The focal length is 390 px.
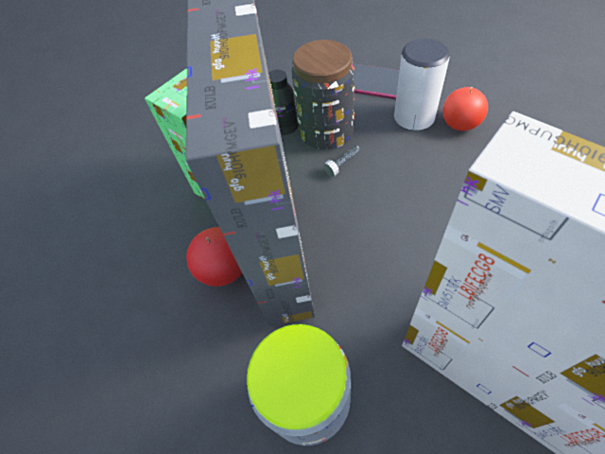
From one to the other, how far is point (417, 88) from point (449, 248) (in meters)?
0.38

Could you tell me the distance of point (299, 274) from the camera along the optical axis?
0.37m

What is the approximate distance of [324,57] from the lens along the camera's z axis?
0.52 metres

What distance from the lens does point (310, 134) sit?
0.59 metres

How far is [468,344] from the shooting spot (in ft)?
1.06

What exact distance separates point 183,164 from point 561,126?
1.899 ft

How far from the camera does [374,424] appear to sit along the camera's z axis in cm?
39.6

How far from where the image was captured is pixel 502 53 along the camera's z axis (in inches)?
27.95

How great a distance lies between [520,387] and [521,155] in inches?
8.77

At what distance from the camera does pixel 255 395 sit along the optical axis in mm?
314

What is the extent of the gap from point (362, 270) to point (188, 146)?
31.3 cm

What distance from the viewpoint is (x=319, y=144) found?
601 millimetres

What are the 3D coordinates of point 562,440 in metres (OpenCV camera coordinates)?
(0.232, 0.189, 0.332)

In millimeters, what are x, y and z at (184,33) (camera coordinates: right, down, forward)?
(-247, -409, 841)

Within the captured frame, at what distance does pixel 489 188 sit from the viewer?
189 mm

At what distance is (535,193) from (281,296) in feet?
0.90

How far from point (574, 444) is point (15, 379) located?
57.7 centimetres

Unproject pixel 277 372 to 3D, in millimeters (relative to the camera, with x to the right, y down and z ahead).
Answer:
(-20, 119, 322)
